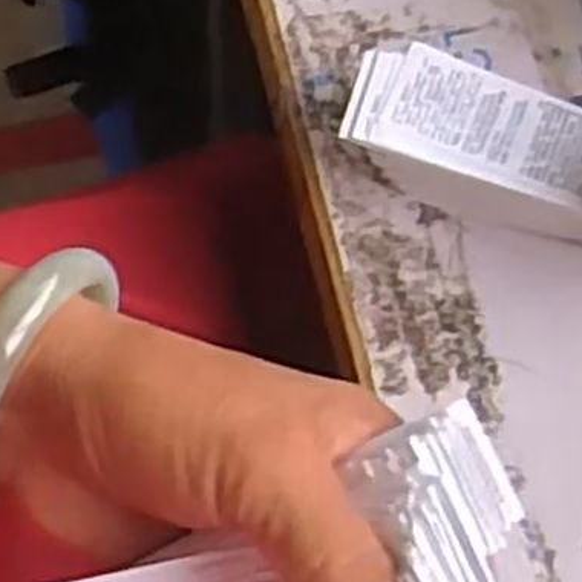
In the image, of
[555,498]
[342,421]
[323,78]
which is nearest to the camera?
[342,421]

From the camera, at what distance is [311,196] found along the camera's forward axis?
360mm

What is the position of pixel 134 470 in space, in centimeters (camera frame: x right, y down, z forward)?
(-3.4, 3.9, 25.4)

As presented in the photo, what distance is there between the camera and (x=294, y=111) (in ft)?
1.200

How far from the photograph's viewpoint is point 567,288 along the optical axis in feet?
1.152

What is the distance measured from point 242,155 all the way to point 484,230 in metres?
0.123

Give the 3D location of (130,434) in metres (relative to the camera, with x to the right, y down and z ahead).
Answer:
(-0.034, 0.031, 0.250)

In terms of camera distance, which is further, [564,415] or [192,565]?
[564,415]

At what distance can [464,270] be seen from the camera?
1.154ft

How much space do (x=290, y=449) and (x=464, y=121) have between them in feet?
0.447

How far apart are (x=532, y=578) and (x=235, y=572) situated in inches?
3.89

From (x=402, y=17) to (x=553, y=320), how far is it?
11.1cm

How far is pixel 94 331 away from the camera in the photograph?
0.896 ft

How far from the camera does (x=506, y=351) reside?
0.343m

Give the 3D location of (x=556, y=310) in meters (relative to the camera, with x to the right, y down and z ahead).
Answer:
(0.079, 0.006, 0.348)

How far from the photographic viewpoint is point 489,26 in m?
0.380

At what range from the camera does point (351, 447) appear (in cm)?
27.2

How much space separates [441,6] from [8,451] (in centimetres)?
20.3

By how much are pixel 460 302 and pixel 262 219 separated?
11.3 cm

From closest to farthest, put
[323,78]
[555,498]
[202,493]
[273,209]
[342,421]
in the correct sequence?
[202,493] → [342,421] → [555,498] → [323,78] → [273,209]

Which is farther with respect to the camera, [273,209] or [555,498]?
[273,209]

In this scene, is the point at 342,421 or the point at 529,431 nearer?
the point at 342,421

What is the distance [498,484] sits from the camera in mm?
277
